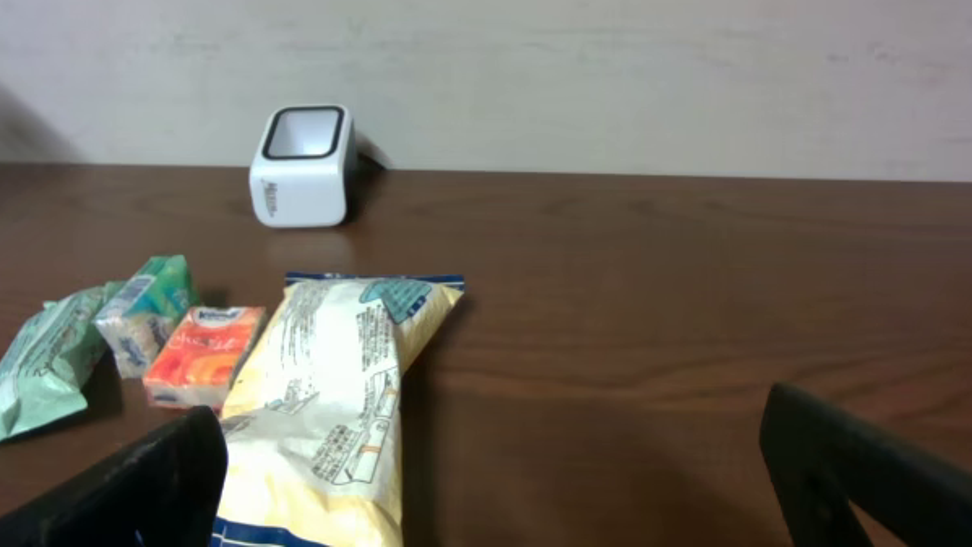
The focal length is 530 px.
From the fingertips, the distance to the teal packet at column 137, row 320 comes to 31 centimeters.
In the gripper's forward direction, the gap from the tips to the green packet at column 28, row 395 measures 16 centimeters.
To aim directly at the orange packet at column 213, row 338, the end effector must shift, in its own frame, down.
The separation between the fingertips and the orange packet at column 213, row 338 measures 29 centimeters.
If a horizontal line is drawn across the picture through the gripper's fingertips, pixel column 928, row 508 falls below it.
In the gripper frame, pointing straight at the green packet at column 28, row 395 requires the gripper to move down.
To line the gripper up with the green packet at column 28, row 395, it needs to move 25 centimeters to the left.
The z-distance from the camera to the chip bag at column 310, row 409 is 26 centimeters.
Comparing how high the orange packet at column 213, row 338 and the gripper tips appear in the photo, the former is higher.
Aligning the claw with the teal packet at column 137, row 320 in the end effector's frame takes 21 centimeters to the left and 10 centimeters down.
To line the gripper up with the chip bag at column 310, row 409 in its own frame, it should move 9 centimeters to the left and 11 centimeters down.
